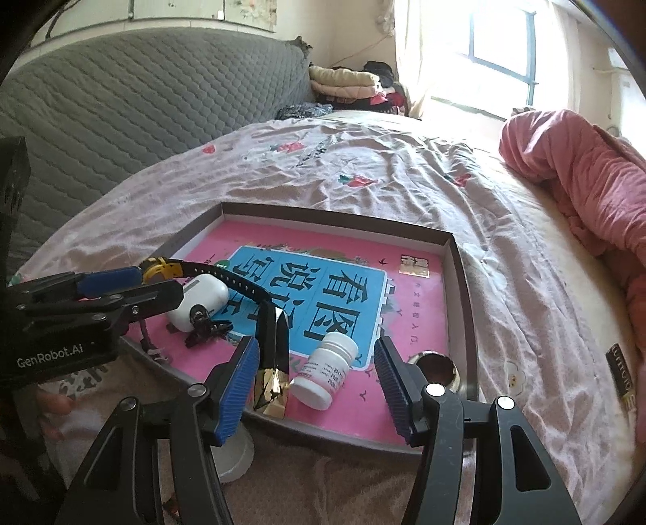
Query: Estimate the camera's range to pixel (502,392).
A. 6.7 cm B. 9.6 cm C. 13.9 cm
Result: C.
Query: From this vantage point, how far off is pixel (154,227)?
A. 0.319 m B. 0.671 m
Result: A.
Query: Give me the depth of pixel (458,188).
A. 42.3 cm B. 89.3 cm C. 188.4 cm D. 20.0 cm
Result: A.
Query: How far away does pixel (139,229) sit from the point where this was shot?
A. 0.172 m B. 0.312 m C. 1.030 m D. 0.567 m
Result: B.
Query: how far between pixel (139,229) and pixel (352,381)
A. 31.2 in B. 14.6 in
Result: B.
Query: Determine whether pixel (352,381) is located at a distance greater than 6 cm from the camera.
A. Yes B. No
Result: A.
